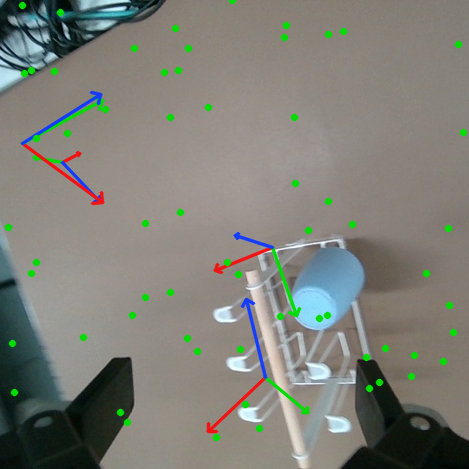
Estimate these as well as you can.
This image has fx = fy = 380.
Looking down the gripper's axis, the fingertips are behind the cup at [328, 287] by 24.3 cm.
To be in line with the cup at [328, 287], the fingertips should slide 7.5 cm to the right.
